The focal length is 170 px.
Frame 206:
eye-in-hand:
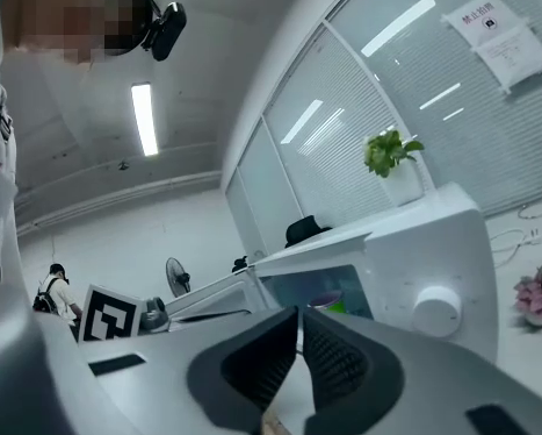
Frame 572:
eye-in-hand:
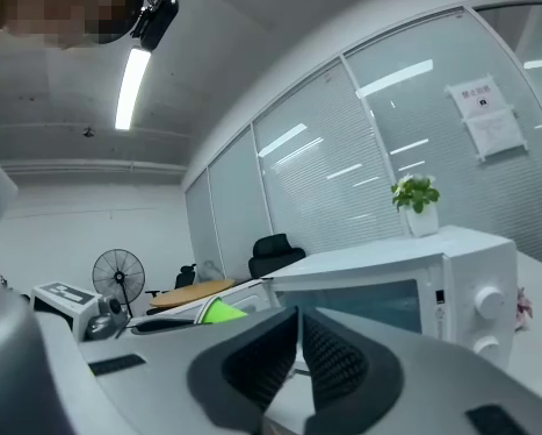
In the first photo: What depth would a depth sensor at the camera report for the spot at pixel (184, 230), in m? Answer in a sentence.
Measured from the camera, the spot at pixel (184, 230) is 3.39m away.
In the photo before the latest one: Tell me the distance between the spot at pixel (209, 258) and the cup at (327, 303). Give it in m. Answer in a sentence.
Measured point to point, the spot at pixel (209, 258) and the cup at (327, 303) are 3.41m apart.
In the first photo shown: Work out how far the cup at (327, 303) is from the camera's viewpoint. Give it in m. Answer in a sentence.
Looking through the camera, the cup at (327, 303) is about 0.28m away.
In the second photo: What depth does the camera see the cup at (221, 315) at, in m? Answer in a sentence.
Seen from the camera, the cup at (221, 315) lies at a depth of 0.18m.
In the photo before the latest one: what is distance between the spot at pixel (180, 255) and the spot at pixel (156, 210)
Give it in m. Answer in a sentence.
A string stretched from the spot at pixel (180, 255) to the spot at pixel (156, 210) would measure 1.03m.
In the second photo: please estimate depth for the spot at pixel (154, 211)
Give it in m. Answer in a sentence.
Measured from the camera, the spot at pixel (154, 211) is 3.00m away.
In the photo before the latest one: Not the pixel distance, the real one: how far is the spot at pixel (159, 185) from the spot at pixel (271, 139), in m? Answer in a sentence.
The spot at pixel (159, 185) and the spot at pixel (271, 139) sit about 2.57m from each other.
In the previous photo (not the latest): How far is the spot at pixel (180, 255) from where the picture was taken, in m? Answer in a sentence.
The camera is separated from the spot at pixel (180, 255) by 3.25m.
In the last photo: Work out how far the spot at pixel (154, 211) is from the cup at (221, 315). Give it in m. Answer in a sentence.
Measured point to point, the spot at pixel (154, 211) and the cup at (221, 315) are 3.51m apart.
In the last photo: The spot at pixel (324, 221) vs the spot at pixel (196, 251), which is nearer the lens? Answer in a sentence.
Comparing how far the spot at pixel (324, 221) and the spot at pixel (196, 251) are from the camera, the nearer is the spot at pixel (324, 221).
